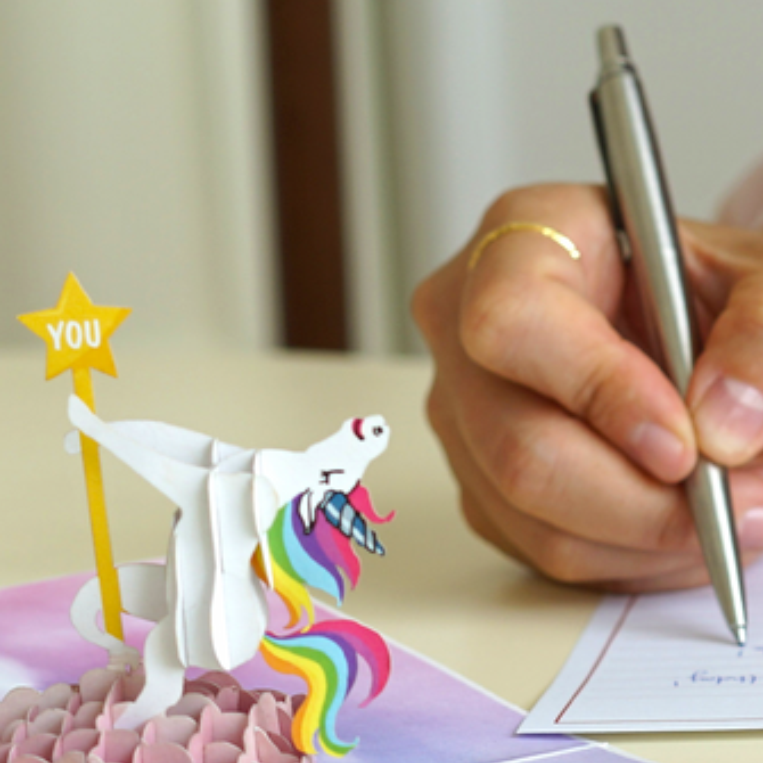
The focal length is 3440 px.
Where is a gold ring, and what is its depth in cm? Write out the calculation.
Pixel: (520, 226)
Edge pixels: (468, 251), (568, 238)
Size in pixels = √((568 − 468)² + (251 − 238)²) = 101 px
Real size ≈ 2.1 cm
Depth = focal length × real size / size in pixels = 3440 × 2.1 / 101 = 71.5 cm
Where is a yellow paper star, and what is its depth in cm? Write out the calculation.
Pixel: (76, 331)
Edge pixels: (19, 317), (110, 338)
Size in pixels = √((110 − 19)² + (338 − 317)²) = 93 px
Real size ≈ 1.5 cm
Depth = focal length × real size / size in pixels = 3440 × 1.5 / 93 = 55.5 cm
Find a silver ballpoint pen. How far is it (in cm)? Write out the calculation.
Pixel: (663, 288)
Edge pixels: (604, 28), (741, 643)
Size in pixels = √((741 − 604)² + (643 − 28)²) = 630 px
Real size ≈ 12.8 cm
Depth = focal length × real size / size in pixels = 3440 × 12.8 / 630 = 69.9 cm
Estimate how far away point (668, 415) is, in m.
0.671
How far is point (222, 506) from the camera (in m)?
0.542
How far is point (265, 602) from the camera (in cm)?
54.6
